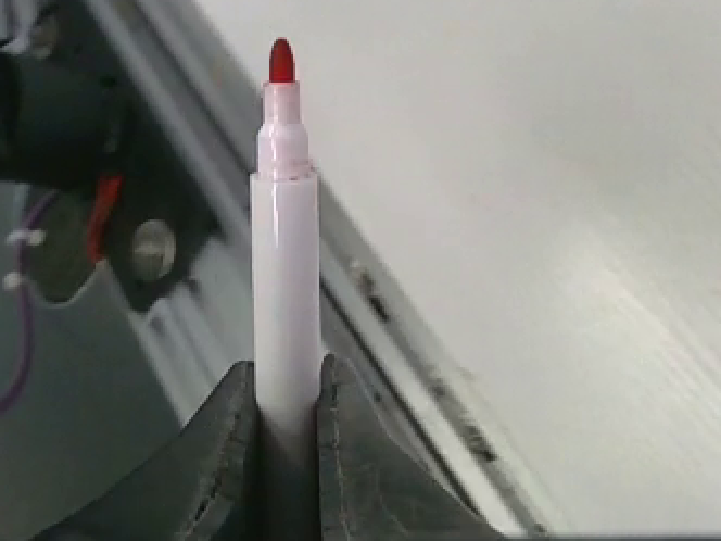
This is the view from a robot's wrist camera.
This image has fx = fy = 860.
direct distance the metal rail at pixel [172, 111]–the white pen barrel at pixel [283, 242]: 31.7 cm.
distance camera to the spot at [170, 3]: 44.7 cm.
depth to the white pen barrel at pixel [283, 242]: 12.0 cm.
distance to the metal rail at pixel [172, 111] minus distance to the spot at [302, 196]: 29.6 cm.
